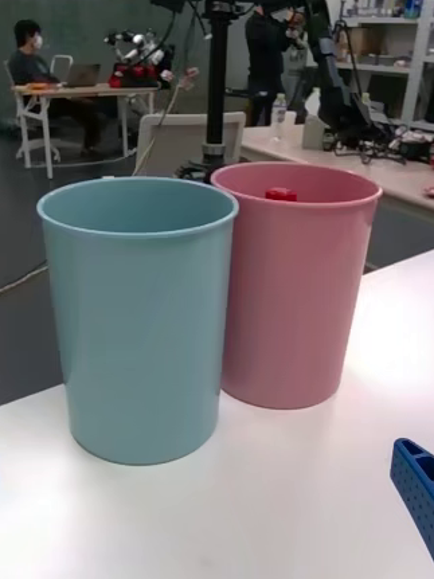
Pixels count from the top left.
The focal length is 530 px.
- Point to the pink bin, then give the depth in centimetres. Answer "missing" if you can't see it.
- <289, 280>, 48 centimetres
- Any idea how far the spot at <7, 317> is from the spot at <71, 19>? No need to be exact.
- 536 centimetres
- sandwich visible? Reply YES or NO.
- NO
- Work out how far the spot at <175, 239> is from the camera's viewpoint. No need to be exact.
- 38 centimetres
